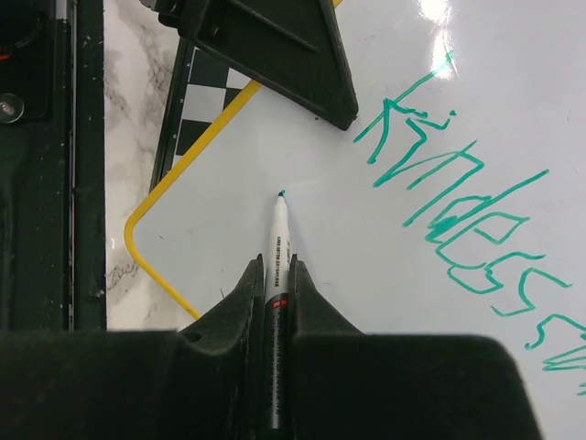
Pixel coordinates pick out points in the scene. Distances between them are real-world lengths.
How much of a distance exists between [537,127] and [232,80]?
0.262 metres

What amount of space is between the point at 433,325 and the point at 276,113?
0.499ft

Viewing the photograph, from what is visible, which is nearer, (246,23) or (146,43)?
(246,23)

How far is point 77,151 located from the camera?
0.342 meters

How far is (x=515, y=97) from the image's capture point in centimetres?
15.6

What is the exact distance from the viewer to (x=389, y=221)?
0.636 feet

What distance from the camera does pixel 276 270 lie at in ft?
0.461

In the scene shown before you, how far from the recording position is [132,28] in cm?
36.4

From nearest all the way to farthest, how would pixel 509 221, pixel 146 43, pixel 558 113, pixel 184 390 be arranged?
pixel 184 390 → pixel 558 113 → pixel 509 221 → pixel 146 43

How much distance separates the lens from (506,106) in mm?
159

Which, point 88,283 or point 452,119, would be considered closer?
point 452,119

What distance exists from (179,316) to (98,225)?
11.5 centimetres

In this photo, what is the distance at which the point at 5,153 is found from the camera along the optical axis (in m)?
0.330

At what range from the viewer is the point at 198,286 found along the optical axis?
0.804 feet

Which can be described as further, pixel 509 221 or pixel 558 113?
pixel 509 221

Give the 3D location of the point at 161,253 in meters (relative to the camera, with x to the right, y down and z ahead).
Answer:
(-0.090, 0.021, 0.240)

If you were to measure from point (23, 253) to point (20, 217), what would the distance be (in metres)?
0.033

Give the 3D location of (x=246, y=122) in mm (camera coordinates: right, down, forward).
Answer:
(-26, -53, 190)

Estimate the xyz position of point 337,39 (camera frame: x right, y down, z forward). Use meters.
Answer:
(0.018, -0.078, 0.153)

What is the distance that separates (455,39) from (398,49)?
0.024 meters

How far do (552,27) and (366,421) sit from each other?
17.8cm

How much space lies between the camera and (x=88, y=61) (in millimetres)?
359

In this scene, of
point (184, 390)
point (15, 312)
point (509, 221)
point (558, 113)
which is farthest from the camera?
point (15, 312)
